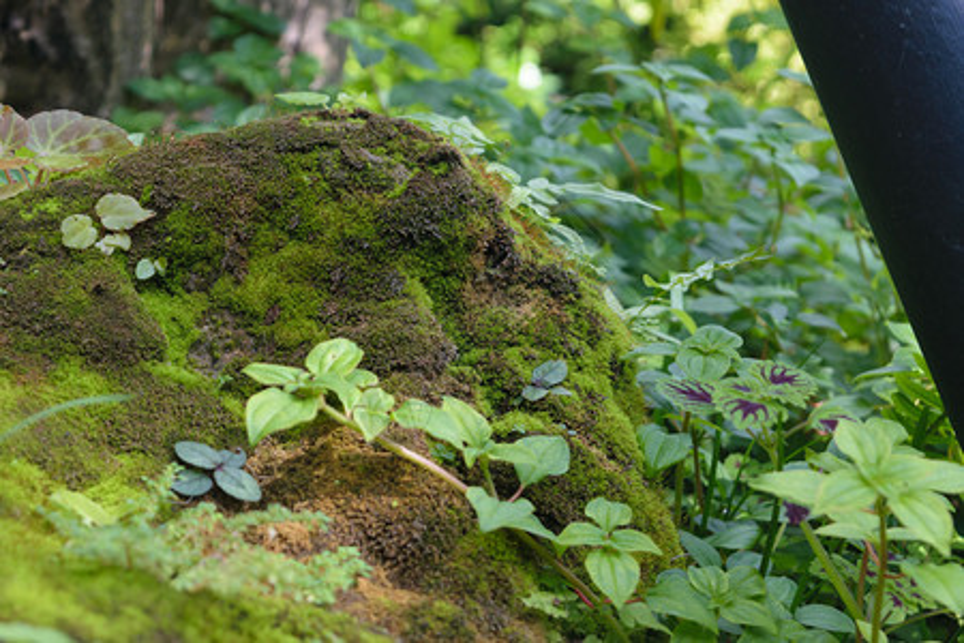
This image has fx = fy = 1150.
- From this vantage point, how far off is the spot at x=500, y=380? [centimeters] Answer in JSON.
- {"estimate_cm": 76}
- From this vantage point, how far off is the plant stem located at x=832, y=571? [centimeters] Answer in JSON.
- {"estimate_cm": 69}
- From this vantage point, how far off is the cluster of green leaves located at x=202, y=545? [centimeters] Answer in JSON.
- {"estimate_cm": 58}
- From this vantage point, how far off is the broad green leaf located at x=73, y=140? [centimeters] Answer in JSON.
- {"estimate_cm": 81}
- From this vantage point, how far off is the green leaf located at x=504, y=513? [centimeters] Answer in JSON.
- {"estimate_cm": 62}
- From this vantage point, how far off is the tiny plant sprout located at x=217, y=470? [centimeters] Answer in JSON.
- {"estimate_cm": 66}
